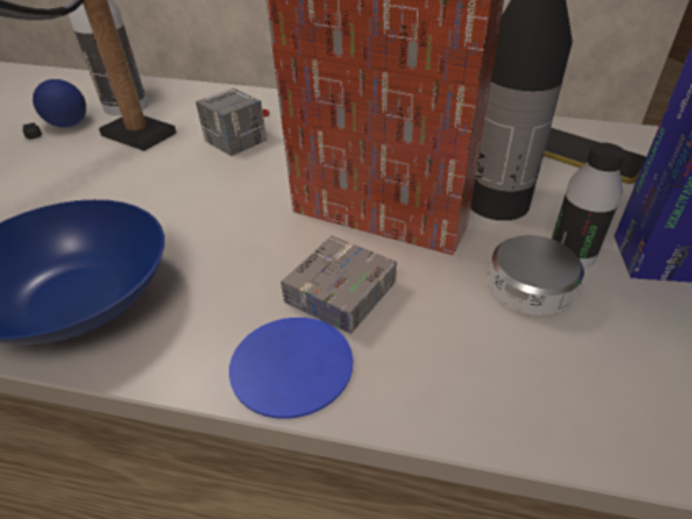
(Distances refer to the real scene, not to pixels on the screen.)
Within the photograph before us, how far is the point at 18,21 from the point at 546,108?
1.283m

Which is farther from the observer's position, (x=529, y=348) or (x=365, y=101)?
(x=365, y=101)

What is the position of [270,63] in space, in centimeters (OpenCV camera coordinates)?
(-16.6, -43.2, 116.1)

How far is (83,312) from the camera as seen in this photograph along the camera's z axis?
0.480 metres

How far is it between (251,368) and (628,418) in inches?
11.88

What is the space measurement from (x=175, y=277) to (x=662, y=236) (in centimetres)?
46.8

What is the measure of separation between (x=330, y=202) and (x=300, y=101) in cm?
11.1

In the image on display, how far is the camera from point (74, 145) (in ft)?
2.391

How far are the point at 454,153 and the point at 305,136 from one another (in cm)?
15.4

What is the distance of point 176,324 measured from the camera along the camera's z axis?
47.0cm

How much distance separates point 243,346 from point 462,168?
0.251 m

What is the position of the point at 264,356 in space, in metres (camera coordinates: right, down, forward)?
(-0.068, 0.082, 0.434)

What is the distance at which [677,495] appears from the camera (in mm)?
332

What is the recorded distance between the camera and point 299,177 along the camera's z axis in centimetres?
55.9

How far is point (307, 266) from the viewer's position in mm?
482

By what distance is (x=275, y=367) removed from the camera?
42.5 centimetres

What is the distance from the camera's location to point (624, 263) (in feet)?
1.679

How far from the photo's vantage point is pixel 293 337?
449 millimetres

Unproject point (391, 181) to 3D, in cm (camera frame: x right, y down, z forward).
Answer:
(4.5, -7.7, 50.8)
